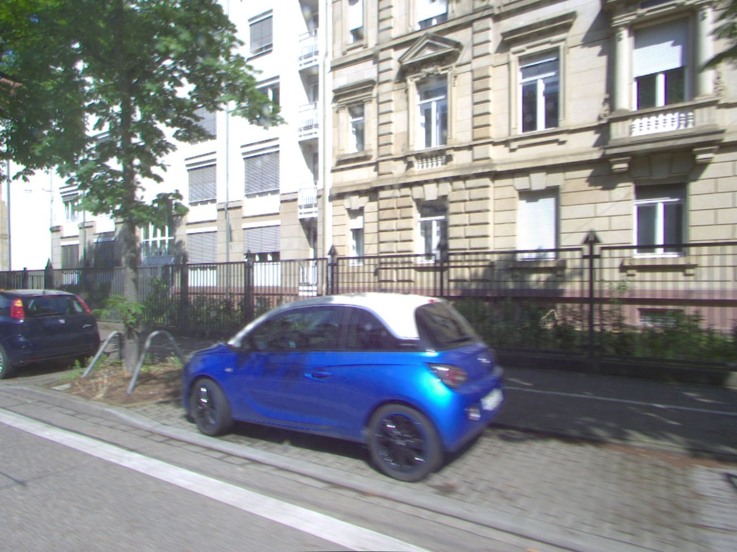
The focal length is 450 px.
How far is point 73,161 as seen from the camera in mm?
6368

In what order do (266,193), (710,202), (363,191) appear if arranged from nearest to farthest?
(710,202)
(363,191)
(266,193)

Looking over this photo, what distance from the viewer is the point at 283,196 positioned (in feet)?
59.9

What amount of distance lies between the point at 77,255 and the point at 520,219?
1011 inches

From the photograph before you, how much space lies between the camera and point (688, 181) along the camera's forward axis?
11773 millimetres

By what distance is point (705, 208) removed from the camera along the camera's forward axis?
1144 centimetres

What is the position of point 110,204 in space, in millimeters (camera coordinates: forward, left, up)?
(6682, 3877, 1043)

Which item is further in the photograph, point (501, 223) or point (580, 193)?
point (501, 223)

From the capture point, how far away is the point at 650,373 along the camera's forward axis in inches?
269

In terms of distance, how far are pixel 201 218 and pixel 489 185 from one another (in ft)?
44.8

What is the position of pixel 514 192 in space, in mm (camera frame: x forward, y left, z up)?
(13743, -4349, 2417)

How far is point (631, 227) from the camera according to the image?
12226mm

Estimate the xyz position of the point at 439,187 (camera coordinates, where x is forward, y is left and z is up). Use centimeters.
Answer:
(1479, -228, 276)

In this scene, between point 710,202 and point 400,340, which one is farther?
point 710,202

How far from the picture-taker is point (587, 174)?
12795 millimetres

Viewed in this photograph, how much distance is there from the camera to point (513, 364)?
308 inches

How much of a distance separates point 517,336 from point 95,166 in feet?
26.5

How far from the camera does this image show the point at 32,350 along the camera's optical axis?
25.2ft

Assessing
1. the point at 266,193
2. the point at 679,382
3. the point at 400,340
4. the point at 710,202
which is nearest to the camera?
the point at 400,340

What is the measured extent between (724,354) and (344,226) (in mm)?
12109

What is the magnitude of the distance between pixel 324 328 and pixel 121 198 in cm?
388

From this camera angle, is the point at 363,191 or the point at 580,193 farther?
the point at 363,191

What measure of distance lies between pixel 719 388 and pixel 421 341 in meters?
5.08
